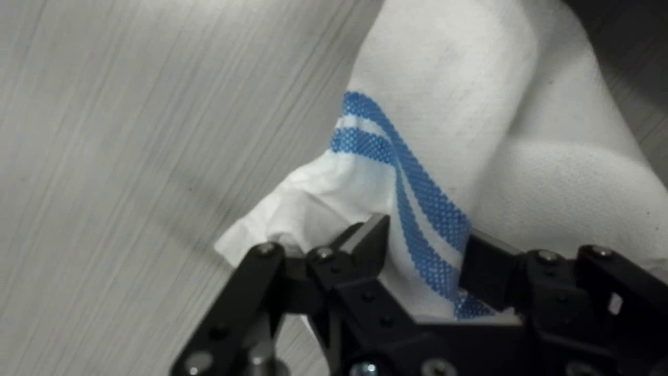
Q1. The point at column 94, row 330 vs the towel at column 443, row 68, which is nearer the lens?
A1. the towel at column 443, row 68

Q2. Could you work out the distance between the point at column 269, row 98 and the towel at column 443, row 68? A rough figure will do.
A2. around 0.07 m

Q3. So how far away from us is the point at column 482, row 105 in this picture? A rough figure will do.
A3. around 0.12 m

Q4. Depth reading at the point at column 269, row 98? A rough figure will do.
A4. around 0.16 m

